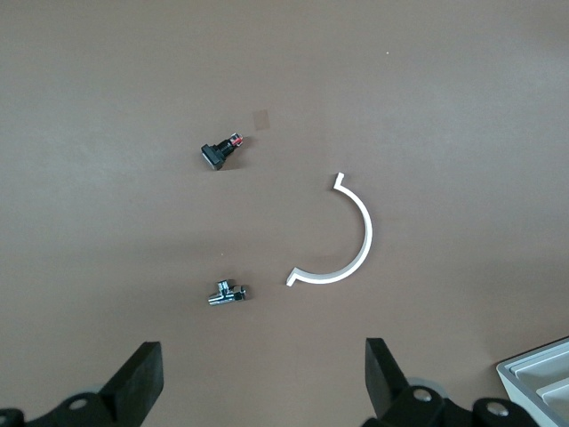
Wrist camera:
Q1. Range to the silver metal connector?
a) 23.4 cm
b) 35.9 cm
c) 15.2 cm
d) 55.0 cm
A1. d)

